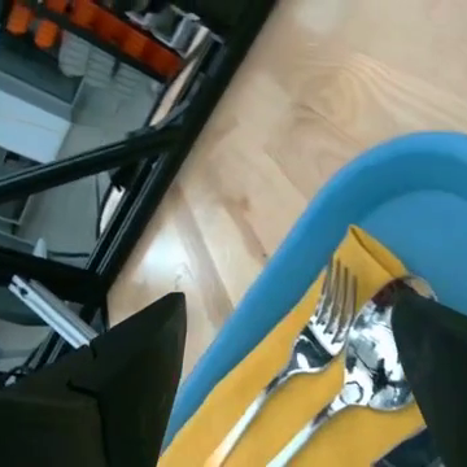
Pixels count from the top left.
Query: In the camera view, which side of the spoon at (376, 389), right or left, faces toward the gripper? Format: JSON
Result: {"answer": "left"}
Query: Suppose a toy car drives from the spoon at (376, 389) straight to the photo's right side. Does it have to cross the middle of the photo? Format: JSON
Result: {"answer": "no"}
